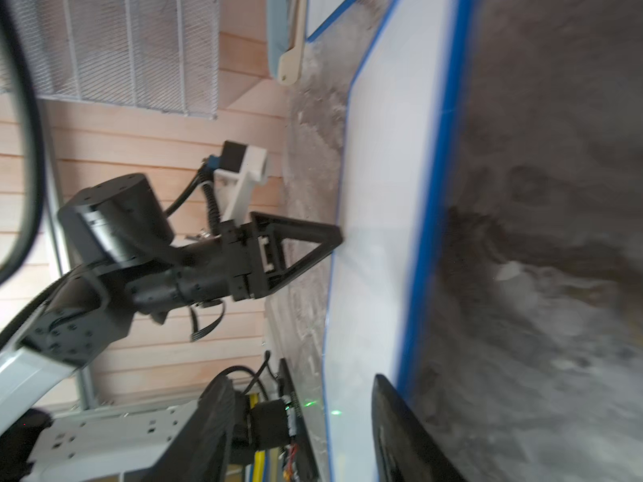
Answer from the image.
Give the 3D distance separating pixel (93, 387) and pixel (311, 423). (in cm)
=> 60.4 centimeters
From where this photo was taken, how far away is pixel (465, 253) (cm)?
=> 15.3 centimeters
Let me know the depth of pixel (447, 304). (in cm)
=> 16.5 centimeters
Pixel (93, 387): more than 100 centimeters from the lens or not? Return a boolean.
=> False
